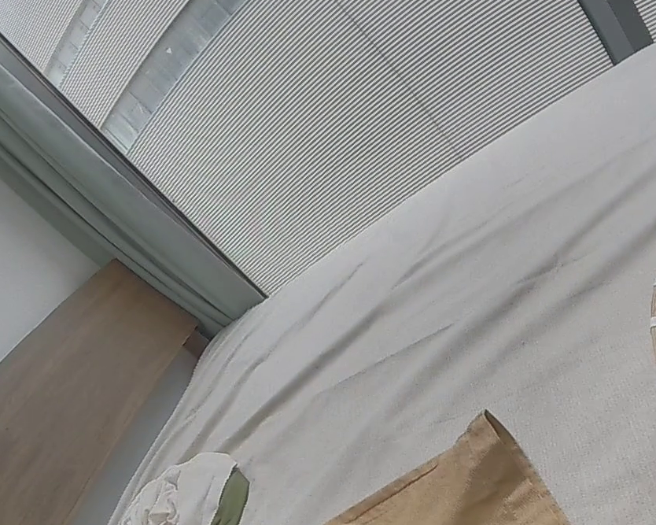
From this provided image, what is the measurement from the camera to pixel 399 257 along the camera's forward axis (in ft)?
2.55

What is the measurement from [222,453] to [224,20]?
1161 mm

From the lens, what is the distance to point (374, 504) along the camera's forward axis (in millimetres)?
319

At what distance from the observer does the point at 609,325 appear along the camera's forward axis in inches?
11.65

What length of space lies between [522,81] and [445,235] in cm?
65.5

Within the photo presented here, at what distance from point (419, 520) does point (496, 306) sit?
0.26 m

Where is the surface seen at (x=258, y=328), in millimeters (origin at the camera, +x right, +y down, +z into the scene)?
(-195, 178, 1121)

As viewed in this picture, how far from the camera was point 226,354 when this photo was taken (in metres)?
1.15

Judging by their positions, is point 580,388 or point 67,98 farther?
point 67,98

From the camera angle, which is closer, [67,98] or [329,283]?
[329,283]

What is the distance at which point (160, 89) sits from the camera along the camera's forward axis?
1277mm

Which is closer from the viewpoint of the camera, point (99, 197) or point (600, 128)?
point (600, 128)

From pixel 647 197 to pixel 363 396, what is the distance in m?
0.41

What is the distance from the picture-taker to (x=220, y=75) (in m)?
1.22

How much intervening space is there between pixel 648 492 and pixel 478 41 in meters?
1.15

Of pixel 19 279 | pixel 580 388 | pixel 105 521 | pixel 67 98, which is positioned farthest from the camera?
pixel 67 98

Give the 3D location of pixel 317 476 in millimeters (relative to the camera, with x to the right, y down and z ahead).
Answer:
(-15, 241, 421)

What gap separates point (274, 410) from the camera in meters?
0.63

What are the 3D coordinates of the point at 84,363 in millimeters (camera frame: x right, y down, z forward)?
(-729, 263, 1091)

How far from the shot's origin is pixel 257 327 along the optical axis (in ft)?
3.72

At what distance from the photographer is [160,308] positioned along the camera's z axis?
1.41m

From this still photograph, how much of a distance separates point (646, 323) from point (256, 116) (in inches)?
47.00

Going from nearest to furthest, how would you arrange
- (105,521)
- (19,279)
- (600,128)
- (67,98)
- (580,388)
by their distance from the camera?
(580,388)
(600,128)
(105,521)
(19,279)
(67,98)
